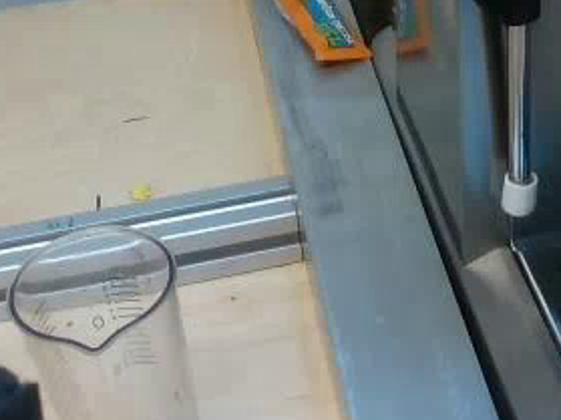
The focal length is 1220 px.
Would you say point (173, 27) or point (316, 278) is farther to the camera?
point (173, 27)

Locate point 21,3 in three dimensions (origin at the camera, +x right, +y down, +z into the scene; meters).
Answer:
(-0.275, -0.222, 1.339)

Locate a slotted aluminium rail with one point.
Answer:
(11, 254)

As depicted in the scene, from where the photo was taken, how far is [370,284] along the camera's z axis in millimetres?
471

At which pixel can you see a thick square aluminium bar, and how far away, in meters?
(372, 324), 0.455 meters

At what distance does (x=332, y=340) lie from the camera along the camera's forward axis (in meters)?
0.45

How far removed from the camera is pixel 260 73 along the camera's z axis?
2.228 feet

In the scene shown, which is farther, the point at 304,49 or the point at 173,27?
the point at 173,27

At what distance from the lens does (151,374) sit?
39.9 centimetres

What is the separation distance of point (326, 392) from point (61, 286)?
0.421ft

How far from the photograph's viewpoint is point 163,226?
549 millimetres

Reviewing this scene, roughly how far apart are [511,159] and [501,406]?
8.9 centimetres

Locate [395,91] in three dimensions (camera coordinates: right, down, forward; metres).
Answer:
(0.053, -0.055, 0.564)

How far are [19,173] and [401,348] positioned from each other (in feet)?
0.87

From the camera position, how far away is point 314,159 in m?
0.53

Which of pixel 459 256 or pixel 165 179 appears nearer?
pixel 459 256

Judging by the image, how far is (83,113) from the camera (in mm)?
667

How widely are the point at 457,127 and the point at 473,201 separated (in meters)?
0.03

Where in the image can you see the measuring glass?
(121, 384)

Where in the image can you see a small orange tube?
[312,7]

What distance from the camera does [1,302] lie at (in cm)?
54.8
